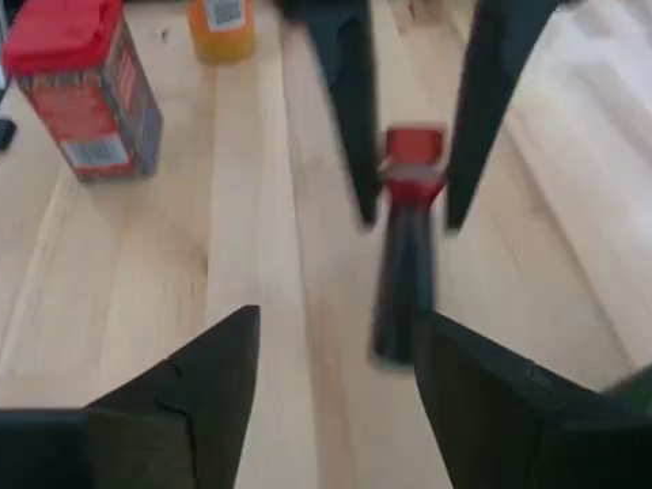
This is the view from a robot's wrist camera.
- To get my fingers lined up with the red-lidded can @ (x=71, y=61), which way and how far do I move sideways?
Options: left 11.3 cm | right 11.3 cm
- left 11.3 cm
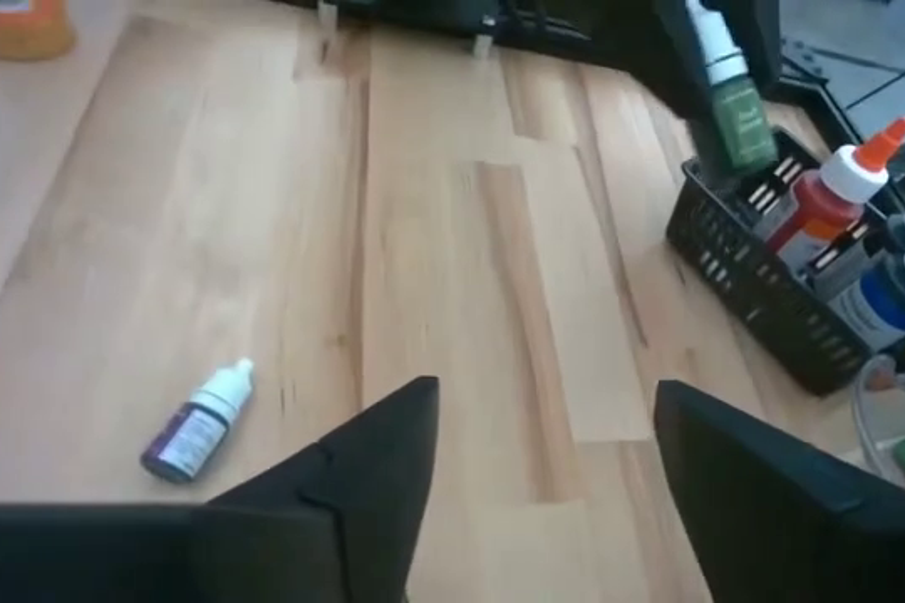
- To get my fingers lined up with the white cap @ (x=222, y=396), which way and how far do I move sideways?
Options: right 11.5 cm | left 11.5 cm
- left 11.5 cm
